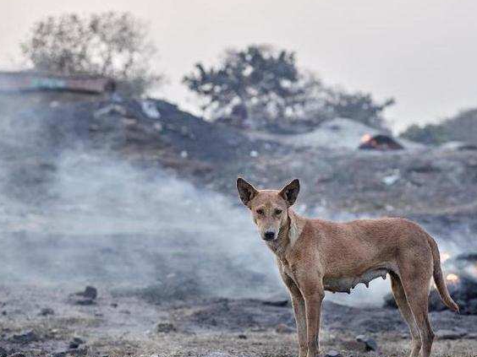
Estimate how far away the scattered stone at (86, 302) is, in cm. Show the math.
Edge pixels: (75, 302), (95, 301)
Real size: about 32.8 cm
Size in pixels = sqrt((95 - 75)^2 + (302 - 301)^2) = 20 px
Focal length: about 740 px
Distance from the camera = focal length * real size / size in pixels = 740 * 32.8 / 20 = 1213.6 cm
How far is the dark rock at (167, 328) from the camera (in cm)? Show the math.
Edge pixels: (156, 328), (176, 328)
Real size: about 28.0 cm
Size in pixels = 176 - 156 = 20 px
Distance from the camera = focal length * real size / size in pixels = 740 * 28.0 / 20 = 1036.0 cm
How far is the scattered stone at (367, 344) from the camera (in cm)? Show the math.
Edge pixels: (359, 335), (375, 351)
Real size: about 25.9 cm
Size in pixels = sqrt((375 - 359)^2 + (351 - 335)^2) = 23 px
Distance from the camera = focal length * real size / size in pixels = 740 * 25.9 / 23 = 833.3 cm
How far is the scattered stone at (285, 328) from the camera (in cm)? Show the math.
Edge pixels: (275, 329), (295, 330)
Real size: about 27.7 cm
Size in pixels = sqrt((295 - 275)^2 + (330 - 329)^2) = 20 px
Distance from the camera = focal length * real size / size in pixels = 740 * 27.7 / 20 = 1024.9 cm
